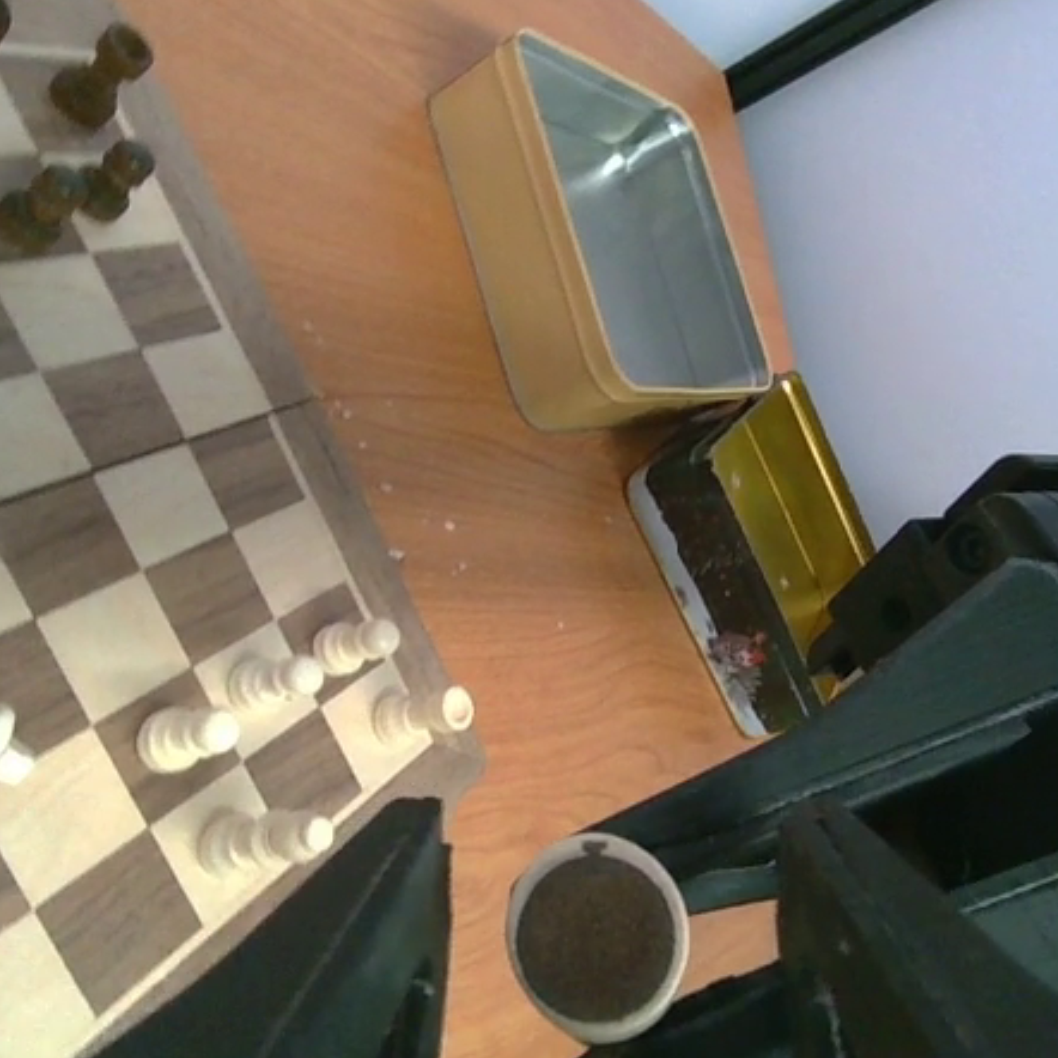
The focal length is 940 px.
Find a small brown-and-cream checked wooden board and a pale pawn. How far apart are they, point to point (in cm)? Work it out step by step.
Small brown-and-cream checked wooden board: at (101, 496), depth ≈ 24.7 cm
Pale pawn: at (183, 736), depth ≈ 23.1 cm
Gap across the image ≈ 6.6 cm
Depth gap = 24.7 - 23.1 = 1.6 cm
Total distance = √(gap across the image² + depth gap²) = √(6.6² + 1.6²) = 6.8 cm
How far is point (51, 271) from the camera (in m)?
0.25
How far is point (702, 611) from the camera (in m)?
0.51
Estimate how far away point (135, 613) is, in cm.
24.6
